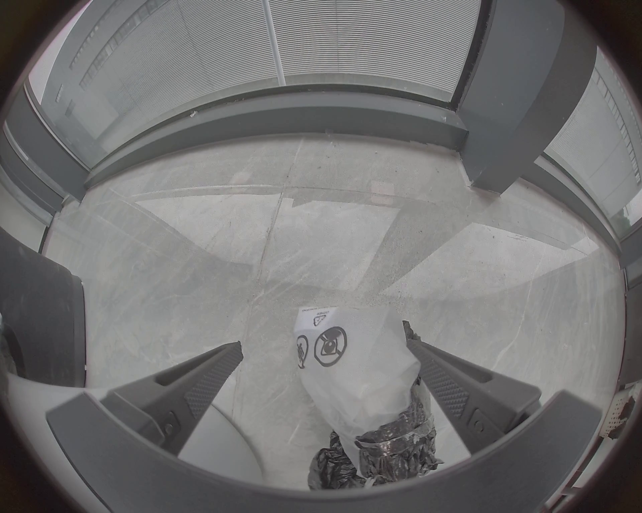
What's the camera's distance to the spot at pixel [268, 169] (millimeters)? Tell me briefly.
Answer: 220 mm or so.
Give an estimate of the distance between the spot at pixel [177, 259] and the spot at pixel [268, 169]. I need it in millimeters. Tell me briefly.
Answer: About 170 mm.
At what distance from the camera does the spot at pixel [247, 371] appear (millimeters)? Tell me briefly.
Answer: The camera is 141 mm from the spot at pixel [247, 371].
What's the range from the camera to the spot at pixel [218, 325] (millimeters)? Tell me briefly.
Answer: Roughly 157 mm from the viewpoint.
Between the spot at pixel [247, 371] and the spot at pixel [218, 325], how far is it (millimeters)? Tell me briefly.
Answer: Close to 55 mm.
